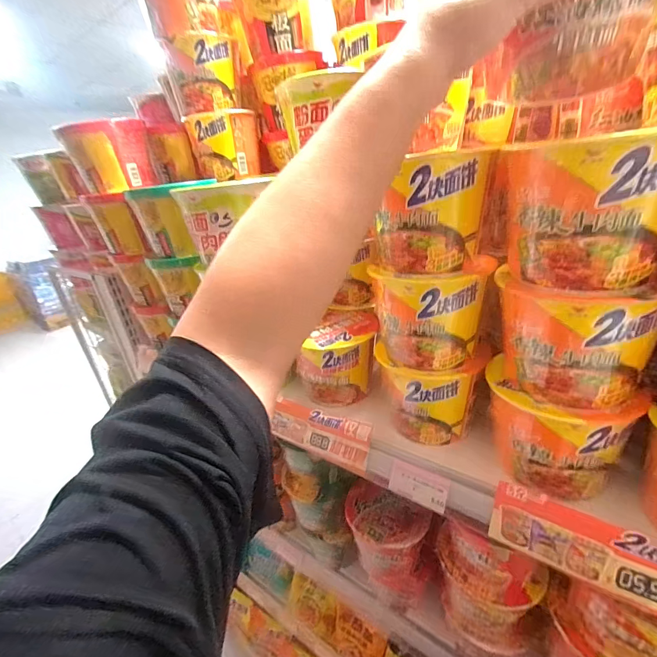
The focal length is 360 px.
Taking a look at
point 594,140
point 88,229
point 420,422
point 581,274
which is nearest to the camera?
point 594,140

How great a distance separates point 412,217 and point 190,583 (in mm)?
315

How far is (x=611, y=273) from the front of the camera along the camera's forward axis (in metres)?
0.27

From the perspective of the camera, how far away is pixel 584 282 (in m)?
0.28

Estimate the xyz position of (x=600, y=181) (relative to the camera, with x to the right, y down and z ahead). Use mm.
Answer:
(183, -98, 239)

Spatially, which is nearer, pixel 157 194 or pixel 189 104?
pixel 157 194

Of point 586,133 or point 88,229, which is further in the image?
point 88,229

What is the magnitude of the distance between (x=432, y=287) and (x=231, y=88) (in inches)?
21.05

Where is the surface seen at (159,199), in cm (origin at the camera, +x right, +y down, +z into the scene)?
(-26.2, -19.9, 55.2)

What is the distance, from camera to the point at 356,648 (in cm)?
78.5

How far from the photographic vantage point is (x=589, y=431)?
31.3 cm

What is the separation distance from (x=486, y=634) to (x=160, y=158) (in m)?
0.94

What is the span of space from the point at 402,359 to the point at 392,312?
5.6cm

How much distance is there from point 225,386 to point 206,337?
0.03m

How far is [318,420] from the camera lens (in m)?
0.50

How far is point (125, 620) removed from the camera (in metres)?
0.15

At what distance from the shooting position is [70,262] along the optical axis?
2.901ft

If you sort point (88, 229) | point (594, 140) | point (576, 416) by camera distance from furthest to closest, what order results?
1. point (88, 229)
2. point (576, 416)
3. point (594, 140)

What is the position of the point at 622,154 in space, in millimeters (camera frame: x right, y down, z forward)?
(188, -111, 228)

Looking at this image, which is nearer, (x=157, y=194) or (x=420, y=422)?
(x=420, y=422)

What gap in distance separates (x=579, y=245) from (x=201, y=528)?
0.31 m

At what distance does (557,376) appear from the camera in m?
0.31

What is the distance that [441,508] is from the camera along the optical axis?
40.3cm
